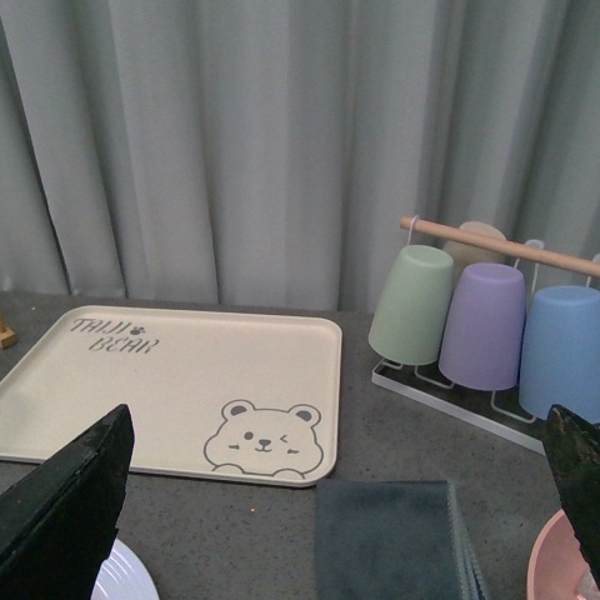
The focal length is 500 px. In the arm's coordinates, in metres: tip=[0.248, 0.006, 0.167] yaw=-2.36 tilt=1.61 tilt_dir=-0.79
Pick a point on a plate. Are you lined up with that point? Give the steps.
Plate: at (119, 579)
Spot straight below the gripper: below the picture
Gap right in the picture ≈ -0.132 m
Gap up in the picture ≈ 0.134 m
Picture right, in the arm's axes = (cos(yaw), sin(yaw)) = (cos(-2.36), sin(-2.36)) = (-0.710, -0.704)
Picture up, in the arm's axes = (-sin(yaw), cos(yaw)) = (0.704, -0.710)
Move = gap right × picture right + gap up × picture up = -0.132 × (-0.710, -0.704) + 0.134 × (0.704, -0.710) = (0.188, -0.002) m
Goal = tip + move = (0.248, 0.006) + (0.188, -0.002) = (0.436, 0.004) m
Length of the move = √(0.188² + (-0.002)²) = 0.188 m
Lined up (within 0.02 m)? 0.188 ≥ 0.02, so no
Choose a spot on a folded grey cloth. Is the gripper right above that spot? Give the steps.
Folded grey cloth: at (388, 539)
Spot straight below the gripper: below the picture
Gap right in the picture ≈ 0.062 m
Gap up in the picture ≈ 0.178 m
Picture right, in the arm's axes = (cos(yaw), sin(yaw)) = (cos(-2.36), sin(-2.36)) = (-0.710, -0.704)
Picture up, in the arm's axes = (-sin(yaw), cos(yaw)) = (0.704, -0.710)
Move = gap right × picture right + gap up × picture up = 0.062 × (-0.710, -0.704) + 0.178 × (0.704, -0.710) = (0.081, -0.170) m
Goal = tip + move = (0.248, 0.006) + (0.081, -0.170) = (0.329, -0.164) m
Length of the move = √(0.081² + (-0.170)²) = 0.188 m
Lined up (within 0.02 m)? 0.188 ≥ 0.02, so no
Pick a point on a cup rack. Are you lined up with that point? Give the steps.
Cup rack: at (548, 256)
Spot straight below the gripper: below the picture
Gap right in the picture ≈ 0.228 m
Gap up in the picture ≈ 0.349 m
Picture right, in the arm's axes = (cos(yaw), sin(yaw)) = (cos(-2.36), sin(-2.36)) = (-0.710, -0.704)
Picture up, in the arm's axes = (-sin(yaw), cos(yaw)) = (0.704, -0.710)
Move = gap right × picture right + gap up × picture up = 0.228 × (-0.710, -0.704) + 0.349 × (0.704, -0.710) = (0.084, -0.408) m
Goal = tip + move = (0.248, 0.006) + (0.084, -0.408) = (0.332, -0.402) m
Length of the move = √(0.084² + (-0.408)²) = 0.417 m
Lined up (within 0.02 m)? 0.417 ≥ 0.02, so no
